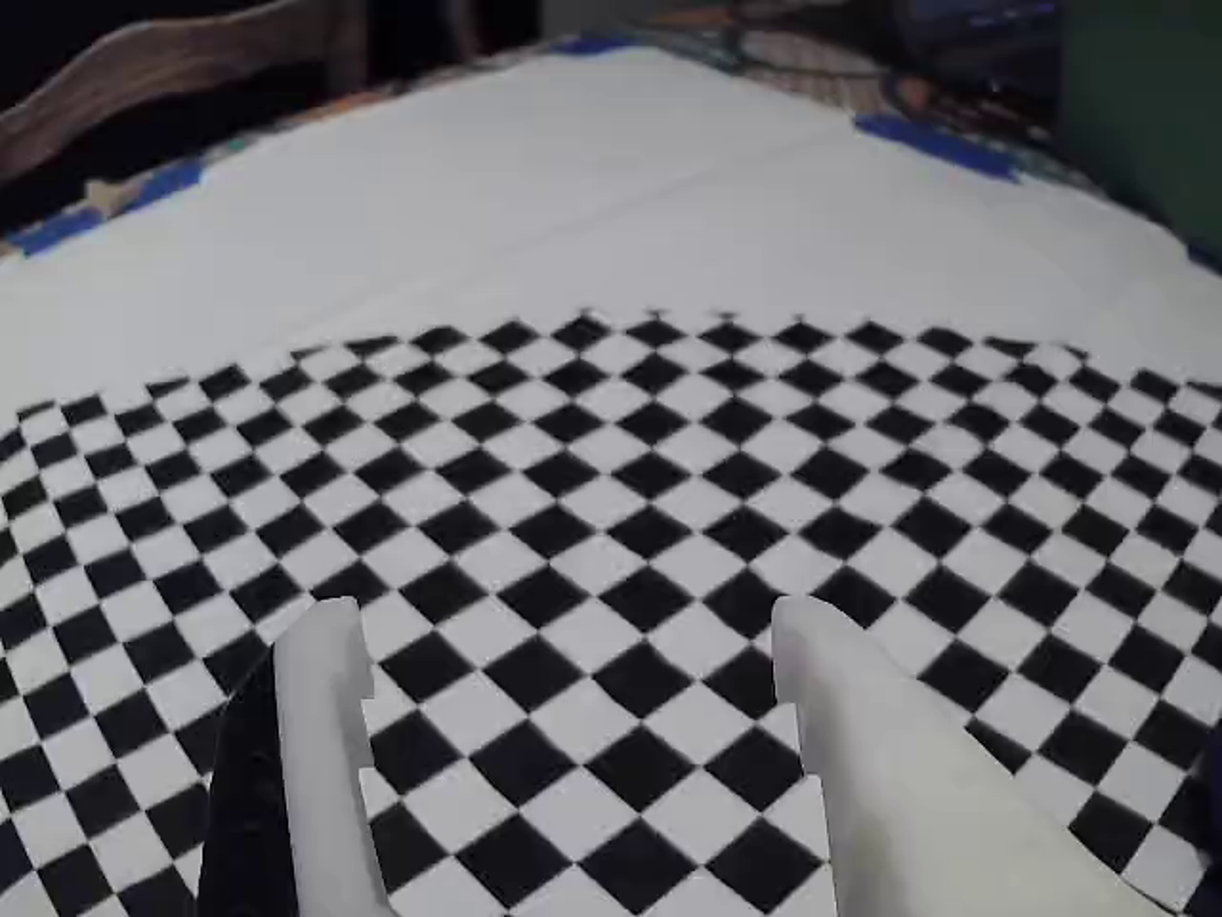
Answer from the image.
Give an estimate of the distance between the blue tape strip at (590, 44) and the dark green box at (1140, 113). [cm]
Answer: 44.9 cm
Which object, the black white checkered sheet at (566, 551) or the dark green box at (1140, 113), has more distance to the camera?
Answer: The dark green box
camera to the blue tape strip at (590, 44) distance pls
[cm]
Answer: 77.9 cm
